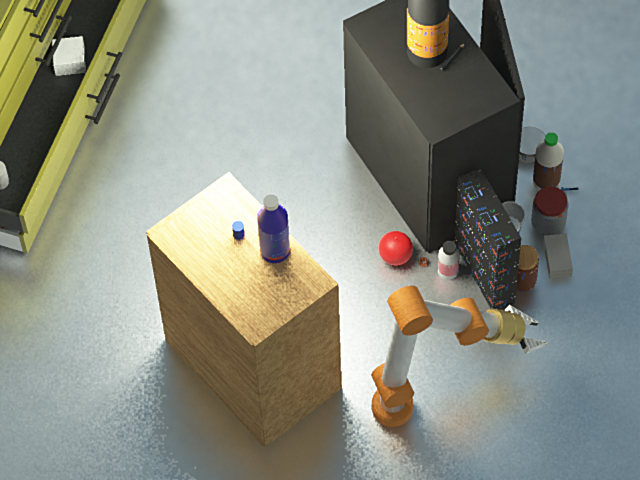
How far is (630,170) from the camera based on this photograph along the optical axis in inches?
209.07

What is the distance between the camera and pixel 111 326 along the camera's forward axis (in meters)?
5.133

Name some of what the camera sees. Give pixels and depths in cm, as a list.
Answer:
- bottle (448, 261): 510.6 cm

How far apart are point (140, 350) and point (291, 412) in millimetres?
401

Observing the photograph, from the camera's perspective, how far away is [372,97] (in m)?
5.036

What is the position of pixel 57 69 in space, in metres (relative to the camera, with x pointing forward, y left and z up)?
(5.330, 0.619, 0.402)

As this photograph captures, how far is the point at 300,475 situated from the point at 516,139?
87.9 centimetres

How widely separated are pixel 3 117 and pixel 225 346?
2.672 feet

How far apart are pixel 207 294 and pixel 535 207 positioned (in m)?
0.923

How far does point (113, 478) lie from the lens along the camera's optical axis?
16.209 feet

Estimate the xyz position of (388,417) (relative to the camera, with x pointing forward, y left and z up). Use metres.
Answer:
(4.960, -0.150, -0.389)

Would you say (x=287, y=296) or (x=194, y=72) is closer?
(x=287, y=296)

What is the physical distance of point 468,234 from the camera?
199.59 inches

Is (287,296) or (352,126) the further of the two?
(352,126)

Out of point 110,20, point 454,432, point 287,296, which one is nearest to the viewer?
point 287,296

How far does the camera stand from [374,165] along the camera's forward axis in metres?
5.268

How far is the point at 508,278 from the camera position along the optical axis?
501.9 cm

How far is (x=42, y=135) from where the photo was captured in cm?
526.7
